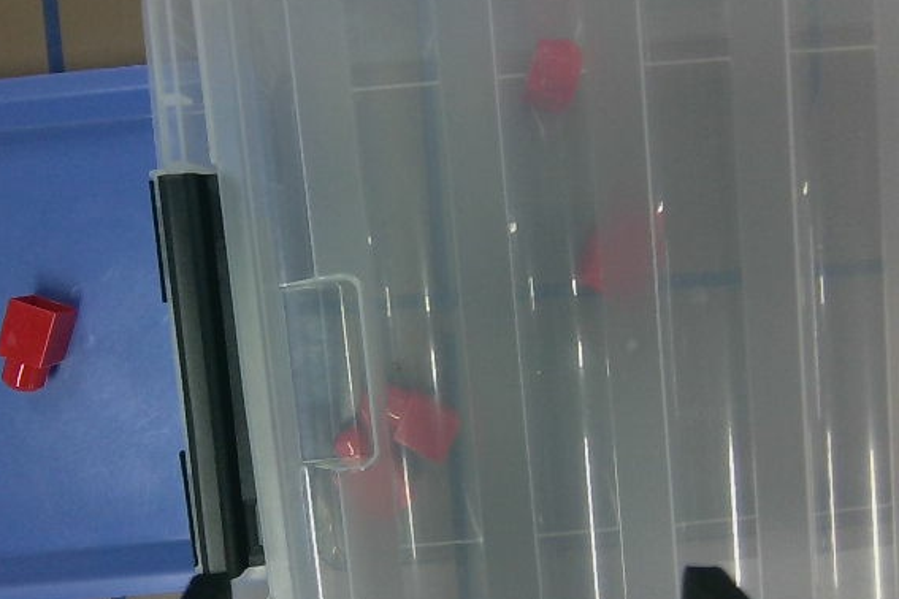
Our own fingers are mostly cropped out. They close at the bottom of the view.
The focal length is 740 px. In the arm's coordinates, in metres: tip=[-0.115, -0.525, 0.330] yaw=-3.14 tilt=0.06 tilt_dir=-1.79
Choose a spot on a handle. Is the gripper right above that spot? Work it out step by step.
Handle: at (210, 382)
Spot straight below the gripper: (413, 380)
Error right in the image ≈ -0.090 m
Error up in the image ≈ 0.024 m
Image right, in the arm's axes = (cos(yaw), sin(yaw)) = (cos(-3.14), sin(-3.14)) = (-1.000, -0.002)
Image up, in the arm's axes = (-sin(yaw), cos(yaw)) = (0.002, -1.000)
Move = error right × image right + error up × image up = -0.090 × (-1.000, -0.002) + 0.024 × (0.002, -1.000) = (0.090, -0.024) m
New position = tip + move = (-0.115, -0.525) + (0.090, -0.024) = (-0.025, -0.549) m
Distance to move = √(0.090² + (-0.024)²) = 0.093 m
Lined up (within 0.02 m)? 0.093 ≥ 0.02, so no
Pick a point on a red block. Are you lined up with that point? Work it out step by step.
Red block: at (32, 341)
Spot straight below the gripper: (413, 380)
Error right in the image ≈ -0.233 m
Error up in the image ≈ 0.033 m
Image right, in the arm's axes = (cos(yaw), sin(yaw)) = (cos(-3.14), sin(-3.14)) = (-1.000, -0.002)
Image up, in the arm's axes = (-sin(yaw), cos(yaw)) = (0.002, -1.000)
Move = error right × image right + error up × image up = -0.233 × (-1.000, -0.002) + 0.033 × (0.002, -1.000) = (0.233, -0.033) m
New position = tip + move = (-0.115, -0.525) + (0.233, -0.033) = (0.118, -0.558) m
Distance to move = √(0.233² + (-0.033)²) = 0.235 m
Lined up (within 0.02 m)? 0.235 ≥ 0.02, so no
